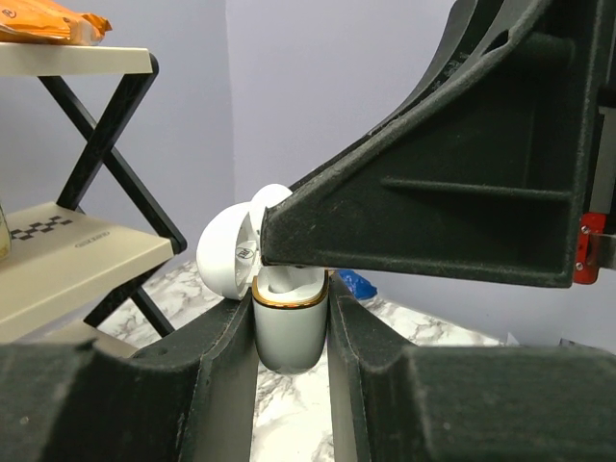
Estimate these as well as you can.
Could you work out the distance between the surface at (500,38) and the surface at (221,115)?
Around 80.8 cm.
The surface at (114,218) is how far from the camera?
Around 69.4 cm.
Find the distance between the surface at (15,297) and the camera.
Around 32.9 cm.
